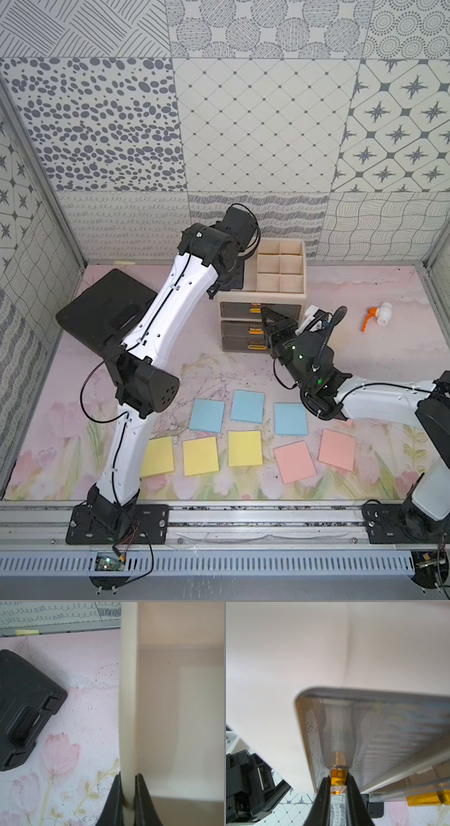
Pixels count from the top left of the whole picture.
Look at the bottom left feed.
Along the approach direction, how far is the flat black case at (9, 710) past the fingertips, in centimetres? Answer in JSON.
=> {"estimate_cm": 20.7}
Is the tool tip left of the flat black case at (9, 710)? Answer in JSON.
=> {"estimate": false}
